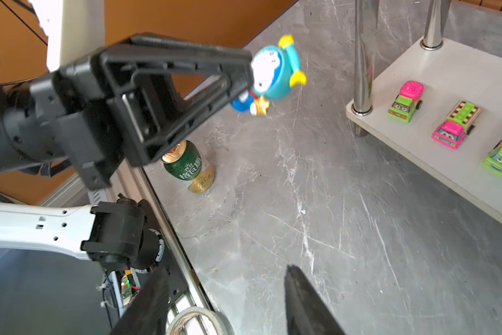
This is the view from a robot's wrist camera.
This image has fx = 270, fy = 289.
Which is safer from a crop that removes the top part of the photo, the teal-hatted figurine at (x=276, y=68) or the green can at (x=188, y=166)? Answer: The green can.
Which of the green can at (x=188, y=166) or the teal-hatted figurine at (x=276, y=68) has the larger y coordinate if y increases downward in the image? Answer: The green can.
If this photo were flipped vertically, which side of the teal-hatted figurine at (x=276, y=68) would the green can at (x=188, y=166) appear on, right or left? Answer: Left.
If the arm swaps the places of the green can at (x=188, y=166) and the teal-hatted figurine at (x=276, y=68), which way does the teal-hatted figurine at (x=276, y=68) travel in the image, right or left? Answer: Left.
